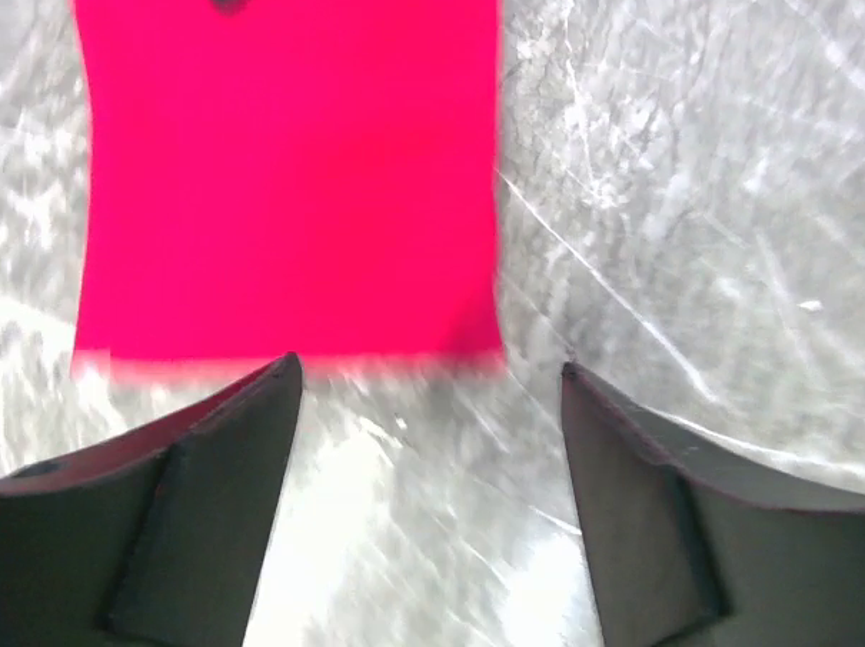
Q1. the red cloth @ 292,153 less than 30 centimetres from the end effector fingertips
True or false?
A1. True

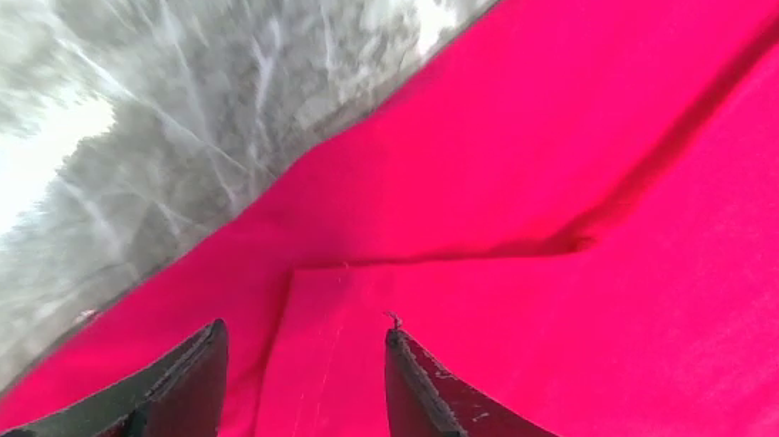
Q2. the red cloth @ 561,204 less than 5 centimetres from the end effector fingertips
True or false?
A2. False

